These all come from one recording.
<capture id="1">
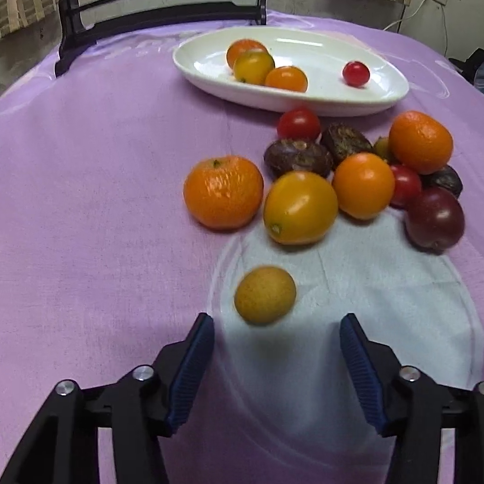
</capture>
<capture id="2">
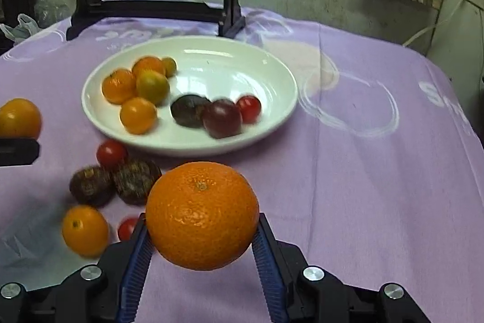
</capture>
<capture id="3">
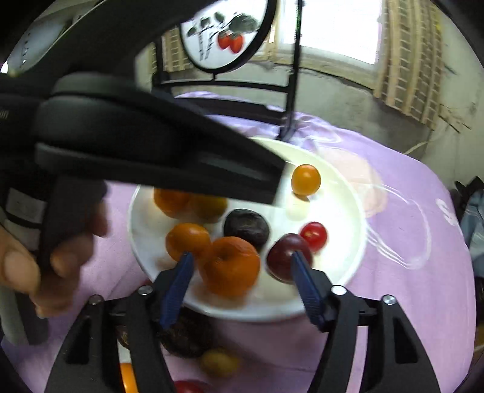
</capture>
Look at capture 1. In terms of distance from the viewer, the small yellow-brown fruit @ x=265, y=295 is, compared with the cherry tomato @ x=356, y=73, closer.
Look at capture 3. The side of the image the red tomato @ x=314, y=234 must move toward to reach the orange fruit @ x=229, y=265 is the left.
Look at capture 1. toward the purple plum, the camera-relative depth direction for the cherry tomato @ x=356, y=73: closer
